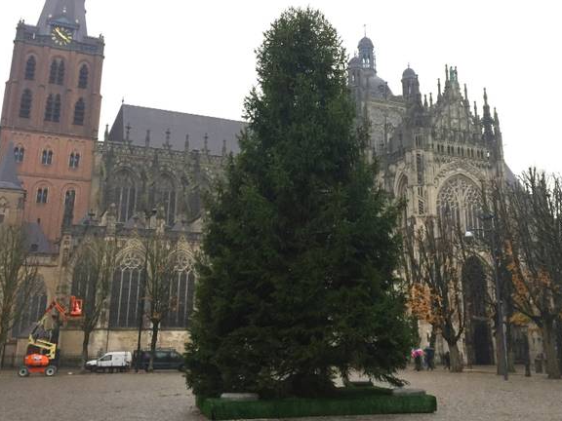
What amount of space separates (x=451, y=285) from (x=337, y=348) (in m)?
25.9

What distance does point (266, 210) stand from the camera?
1408 centimetres

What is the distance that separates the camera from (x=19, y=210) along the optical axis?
51.3m

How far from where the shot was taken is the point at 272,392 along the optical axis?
1382cm

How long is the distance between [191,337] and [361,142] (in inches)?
285

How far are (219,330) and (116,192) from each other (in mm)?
45989

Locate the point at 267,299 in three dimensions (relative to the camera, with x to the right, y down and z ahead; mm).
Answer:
(-328, 2265, 14433)

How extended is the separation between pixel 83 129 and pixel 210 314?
5137 centimetres

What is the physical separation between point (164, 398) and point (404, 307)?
344 inches

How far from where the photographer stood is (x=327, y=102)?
645 inches

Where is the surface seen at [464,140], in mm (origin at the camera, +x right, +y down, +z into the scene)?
(17926, -6799, 54481)

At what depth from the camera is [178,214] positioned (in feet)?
181

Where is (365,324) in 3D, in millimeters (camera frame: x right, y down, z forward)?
(2012, 2706, 13424)

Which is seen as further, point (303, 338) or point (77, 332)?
point (77, 332)

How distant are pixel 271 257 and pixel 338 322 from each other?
2.27m

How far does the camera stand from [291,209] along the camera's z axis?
15333 millimetres

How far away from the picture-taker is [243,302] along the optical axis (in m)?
14.0

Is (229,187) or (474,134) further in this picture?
(474,134)

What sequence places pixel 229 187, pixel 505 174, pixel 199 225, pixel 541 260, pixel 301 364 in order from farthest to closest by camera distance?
1. pixel 505 174
2. pixel 199 225
3. pixel 541 260
4. pixel 229 187
5. pixel 301 364

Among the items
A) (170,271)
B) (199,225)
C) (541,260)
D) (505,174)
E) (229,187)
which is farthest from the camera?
(505,174)

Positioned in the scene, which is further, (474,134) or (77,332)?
(474,134)

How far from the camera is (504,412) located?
44.2 feet

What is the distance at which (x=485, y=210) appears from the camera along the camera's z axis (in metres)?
31.0
